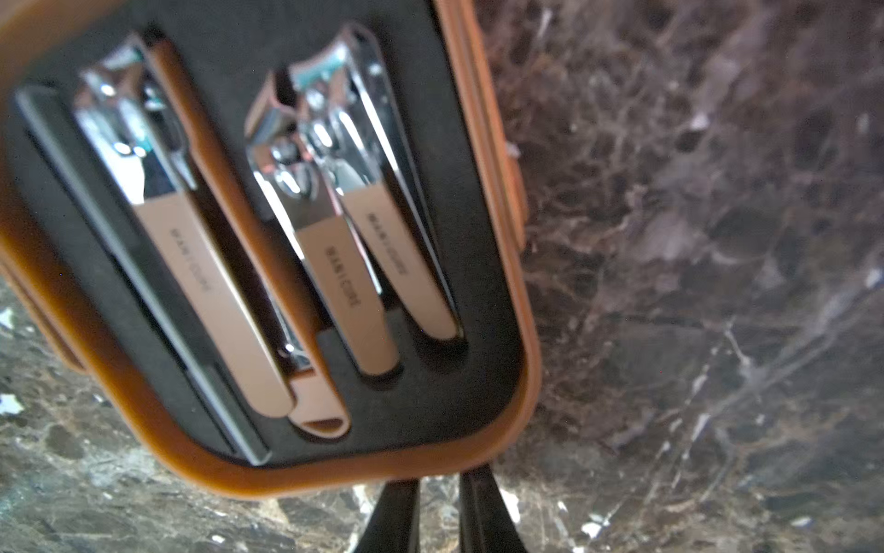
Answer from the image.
### Do you need to move left to be aligned with the brown rounded-square plastic case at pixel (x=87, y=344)?
Yes.

### left or right of the gripper, the slim grey nail file at pixel (x=87, y=181)?
left

### Find the distance between the brown rounded-square plastic case and the camera. [millimetres]
76

### What vertical correction in the tool frame aligns the tool tip with the slim grey nail file at pixel (x=87, y=181)? [millimetres] Count down as positive.
-77

